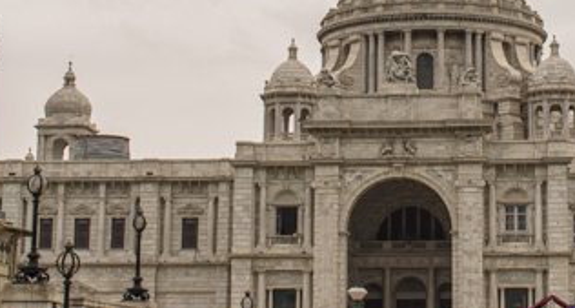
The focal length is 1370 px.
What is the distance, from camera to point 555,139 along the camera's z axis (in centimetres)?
6804

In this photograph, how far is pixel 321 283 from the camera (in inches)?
2593

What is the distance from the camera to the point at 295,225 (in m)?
68.7

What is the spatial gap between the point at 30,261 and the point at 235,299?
44497 millimetres

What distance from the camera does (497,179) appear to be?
222ft

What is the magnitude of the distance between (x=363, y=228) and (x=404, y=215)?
2524 mm

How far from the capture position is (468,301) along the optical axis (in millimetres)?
64445

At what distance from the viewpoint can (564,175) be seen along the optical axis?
66.6m

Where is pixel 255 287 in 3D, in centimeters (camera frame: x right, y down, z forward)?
(-151, 645, 6744)

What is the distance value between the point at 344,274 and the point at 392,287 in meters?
8.10

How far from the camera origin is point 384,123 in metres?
66.2

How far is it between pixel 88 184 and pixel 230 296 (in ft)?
37.2

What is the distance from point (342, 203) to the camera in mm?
66567

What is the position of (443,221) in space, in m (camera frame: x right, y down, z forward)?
(8.54, 3.71, 74.98)

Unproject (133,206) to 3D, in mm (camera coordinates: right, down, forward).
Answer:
(-8293, 2842, 75801)

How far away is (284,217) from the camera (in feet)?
226

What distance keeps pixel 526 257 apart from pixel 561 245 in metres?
1.81

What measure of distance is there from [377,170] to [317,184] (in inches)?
118
